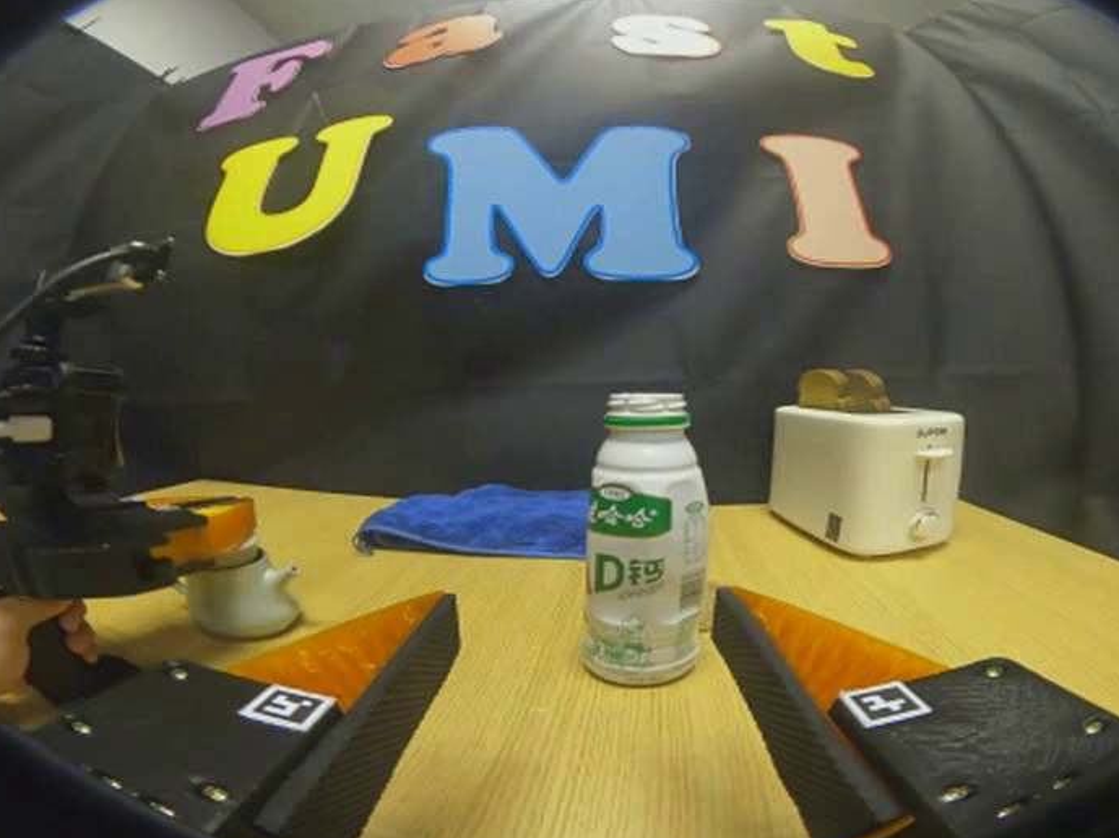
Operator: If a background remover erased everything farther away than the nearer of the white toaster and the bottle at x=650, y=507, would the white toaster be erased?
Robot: yes
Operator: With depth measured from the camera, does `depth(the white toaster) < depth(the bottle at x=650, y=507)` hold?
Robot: no
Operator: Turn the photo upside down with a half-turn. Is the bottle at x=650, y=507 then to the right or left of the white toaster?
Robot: right
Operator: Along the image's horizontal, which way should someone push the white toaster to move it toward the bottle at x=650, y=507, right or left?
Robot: left
